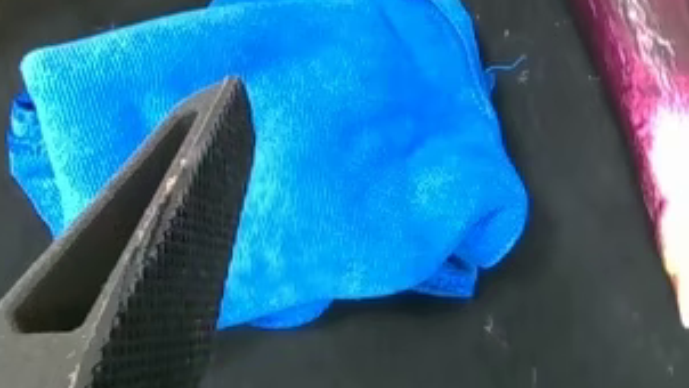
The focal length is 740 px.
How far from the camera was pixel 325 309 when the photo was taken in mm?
270

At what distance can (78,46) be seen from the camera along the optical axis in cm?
22.4

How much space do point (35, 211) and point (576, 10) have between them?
218mm

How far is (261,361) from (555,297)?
0.110 metres

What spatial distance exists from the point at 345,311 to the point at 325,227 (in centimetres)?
5.3

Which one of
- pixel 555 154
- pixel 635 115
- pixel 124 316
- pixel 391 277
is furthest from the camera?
pixel 555 154

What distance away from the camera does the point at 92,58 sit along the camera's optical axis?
0.223m

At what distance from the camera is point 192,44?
0.232 metres

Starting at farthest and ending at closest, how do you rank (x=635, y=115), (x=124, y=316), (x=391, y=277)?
1. (x=635, y=115)
2. (x=391, y=277)
3. (x=124, y=316)

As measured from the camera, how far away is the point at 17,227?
284mm

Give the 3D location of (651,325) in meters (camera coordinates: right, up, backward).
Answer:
(0.118, -0.051, -0.274)

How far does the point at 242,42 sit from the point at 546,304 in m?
0.146

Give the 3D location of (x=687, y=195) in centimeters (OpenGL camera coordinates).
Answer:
(12.6, -0.1, -25.7)

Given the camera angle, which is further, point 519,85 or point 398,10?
point 519,85

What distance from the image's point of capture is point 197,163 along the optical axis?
4.01 inches

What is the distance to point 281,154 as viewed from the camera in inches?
9.44

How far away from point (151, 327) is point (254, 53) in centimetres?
16.0

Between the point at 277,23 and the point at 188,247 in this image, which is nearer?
the point at 188,247

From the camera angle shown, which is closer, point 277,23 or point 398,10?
point 277,23

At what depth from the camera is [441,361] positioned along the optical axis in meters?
0.274

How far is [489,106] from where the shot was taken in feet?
0.848

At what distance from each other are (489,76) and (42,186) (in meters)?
0.161

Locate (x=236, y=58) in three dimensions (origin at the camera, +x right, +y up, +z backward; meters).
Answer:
(-0.033, 0.043, -0.236)
